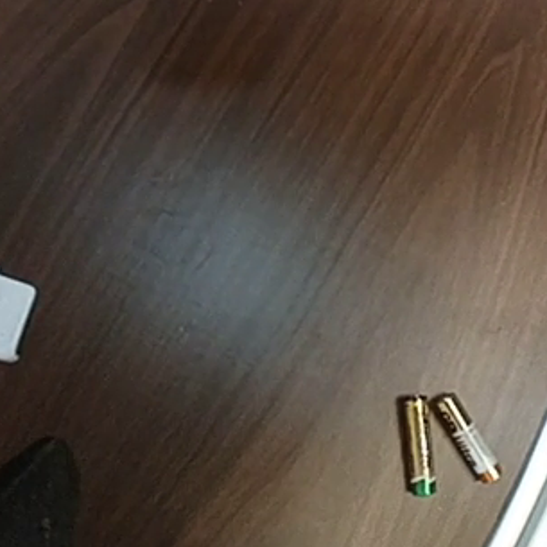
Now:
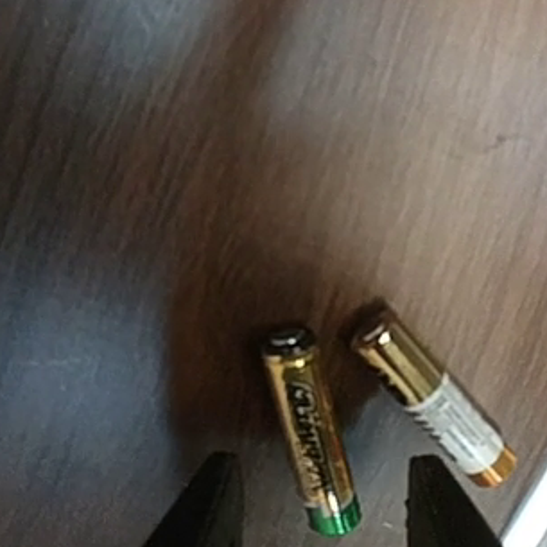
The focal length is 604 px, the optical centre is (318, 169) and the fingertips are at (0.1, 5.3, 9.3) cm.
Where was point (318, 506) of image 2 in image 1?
[422, 478]
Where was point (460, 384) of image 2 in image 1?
[478, 428]
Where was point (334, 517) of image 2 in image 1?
[425, 485]
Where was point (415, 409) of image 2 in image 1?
[458, 434]
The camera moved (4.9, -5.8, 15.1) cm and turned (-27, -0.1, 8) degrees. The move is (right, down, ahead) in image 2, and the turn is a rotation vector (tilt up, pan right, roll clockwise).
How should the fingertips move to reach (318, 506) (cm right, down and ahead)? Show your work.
Same point in image 1: (422, 478)
Lens distortion: large, but it mostly cancels out here
Without the rotation = (422, 478) rotated by (27, 0.1, -8) degrees = (431, 156)
Shift in y = 156 - 506 = -350 px
Pixels from centre = 156 - 169 = -13 px
Depth = (focal length · move down - pixels from centre · move ahead) / shift = (604 · (-5.8) - (-13) · 15.1) / (-350) = (-3503.2 - (-196.3)) / (-350) = -3306.9 / (-350) = 9.4 cm
Right of the camera ≈ 0.0 cm
Down from the camera ≈ 5.9 cm
Offset = (right, down, depth) - fingertips = (0.0, 5.9, 9.4) - (0.1, 5.3, 9.3) = (-0.1, 0.6, 0.1) cm
Would closing now pinch that exact spot? yes
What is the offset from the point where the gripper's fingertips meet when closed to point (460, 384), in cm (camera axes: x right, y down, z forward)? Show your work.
Same point in image 1: (478, 428)
Lens distortion: too large to triangulate
Depth ≈ 10.8 cm
Right of the camera ≈ 2.7 cm
Down from the camera ≈ 4.1 cm
Offset = (right, down, depth) - fingertips = (2.7, 4.1, 10.8) - (0.1, 5.3, 9.3) = (2.6, -1.2, 1.5) cm
Would closing now pinch that exact spot? no
